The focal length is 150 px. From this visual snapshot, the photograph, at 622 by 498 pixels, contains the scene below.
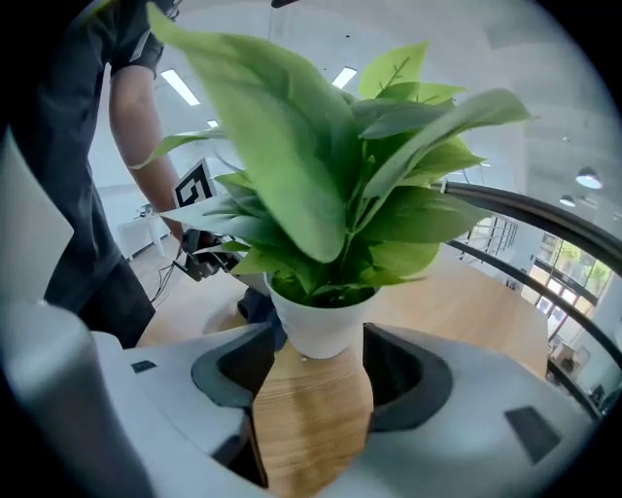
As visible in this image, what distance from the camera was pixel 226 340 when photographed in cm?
7.0

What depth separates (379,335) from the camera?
82 millimetres

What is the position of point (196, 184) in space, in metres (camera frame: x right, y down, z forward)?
(-0.138, -0.079, 0.137)

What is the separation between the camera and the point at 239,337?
0.258 feet

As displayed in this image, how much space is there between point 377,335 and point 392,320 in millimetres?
155

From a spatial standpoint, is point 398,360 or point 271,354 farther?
point 271,354

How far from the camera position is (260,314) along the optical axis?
7.25 inches

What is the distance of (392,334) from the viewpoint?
7.9 cm

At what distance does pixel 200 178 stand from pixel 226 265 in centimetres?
11.0

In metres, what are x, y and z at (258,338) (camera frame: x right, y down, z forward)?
(-0.037, 0.058, 0.085)

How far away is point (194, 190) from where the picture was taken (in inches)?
5.42

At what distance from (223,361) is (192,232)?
151 millimetres

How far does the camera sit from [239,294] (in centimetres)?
30.6

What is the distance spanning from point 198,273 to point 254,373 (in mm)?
165

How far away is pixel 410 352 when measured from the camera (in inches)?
2.19

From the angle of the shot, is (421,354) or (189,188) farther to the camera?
(189,188)

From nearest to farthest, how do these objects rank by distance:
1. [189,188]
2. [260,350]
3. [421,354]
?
1. [421,354]
2. [260,350]
3. [189,188]
